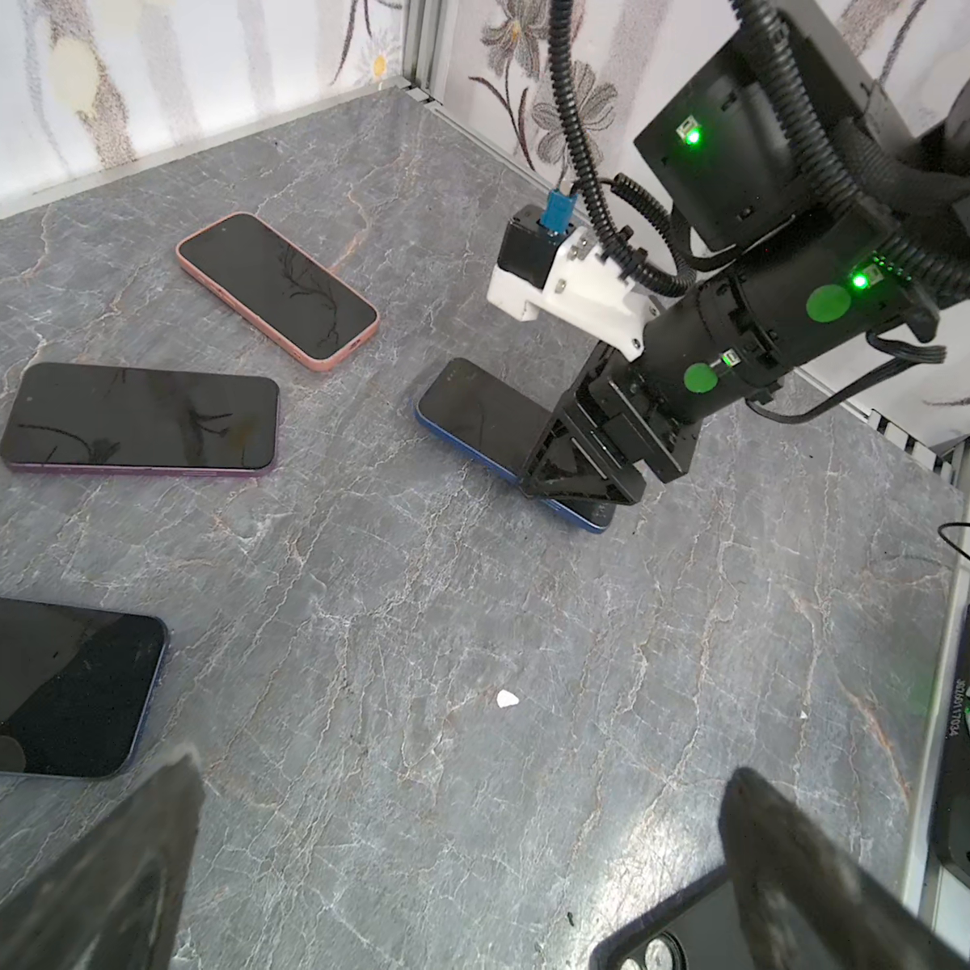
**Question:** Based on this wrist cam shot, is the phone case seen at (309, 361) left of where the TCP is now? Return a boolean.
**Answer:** True

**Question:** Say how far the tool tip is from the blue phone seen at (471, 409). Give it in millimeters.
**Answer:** 290 mm

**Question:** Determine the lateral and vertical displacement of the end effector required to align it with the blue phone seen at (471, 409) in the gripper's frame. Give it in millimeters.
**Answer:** Right 12 mm; down 38 mm

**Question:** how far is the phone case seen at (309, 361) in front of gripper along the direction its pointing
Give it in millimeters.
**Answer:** 319 mm

